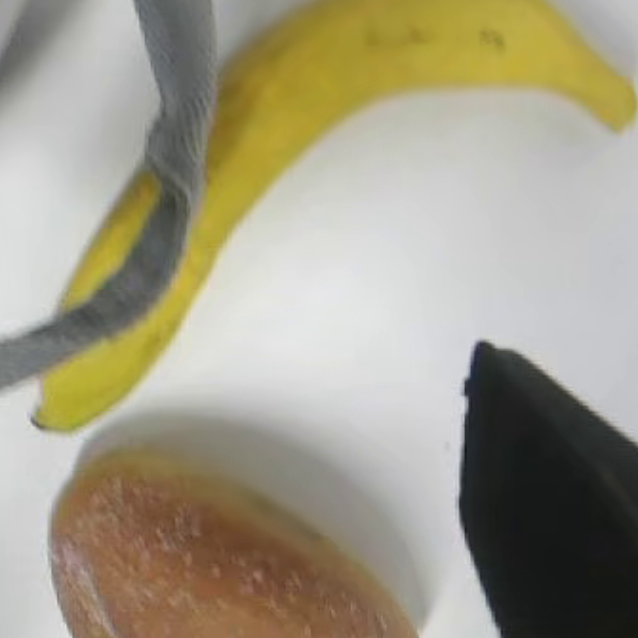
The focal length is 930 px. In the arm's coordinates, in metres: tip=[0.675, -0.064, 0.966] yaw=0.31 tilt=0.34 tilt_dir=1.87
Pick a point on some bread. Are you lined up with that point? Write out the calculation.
Bread: at (208, 606)
Spot straight below the gripper: (207, 262)
Error right in the picture ≈ 0.000 m
Error up in the picture ≈ -0.083 m
Picture right, in the arm's axes = (cos(yaw), sin(yaw)) = (cos(0.31), sin(0.31)) = (0.952, 0.305)
Picture up, in the arm's axes = (-sin(yaw), cos(yaw)) = (-0.305, 0.952)
Move = error right * picture right + error up * picture up = 0.000 * (0.952, 0.305) + (-0.083) * (-0.305, 0.952) = (0.025, -0.079) m
Goal = tip + move = (0.675, -0.064) + (0.025, -0.079) = (0.700, -0.143) m
Distance to move = sqrt(0.025^2 + (-0.079)^2) = 0.083 m
Lined up (within 0.02 m)? 0.083 >= 0.02, so no
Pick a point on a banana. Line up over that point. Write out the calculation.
Banana: at (389, 35)
Spot straight below the gripper: (207, 262)
Error right in the picture ≈ 0.053 m
Error up in the picture ≈ 0.066 m
Picture right, in the arm's axes = (cos(yaw), sin(yaw)) = (cos(0.31), sin(0.31)) = (0.952, 0.305)
Picture up, in the arm's axes = (-sin(yaw), cos(yaw)) = (-0.305, 0.952)
Move = error right * picture right + error up * picture up = 0.053 * (0.952, 0.305) + 0.066 * (-0.305, 0.952) = (0.030, 0.079) m
Goal = tip + move = (0.675, -0.064) + (0.030, 0.079) = (0.705, 0.015) m
Distance to move = sqrt(0.030^2 + 0.079^2) = 0.085 m
Lined up before moving (within 0.02 m)? 0.085 >= 0.02, so no
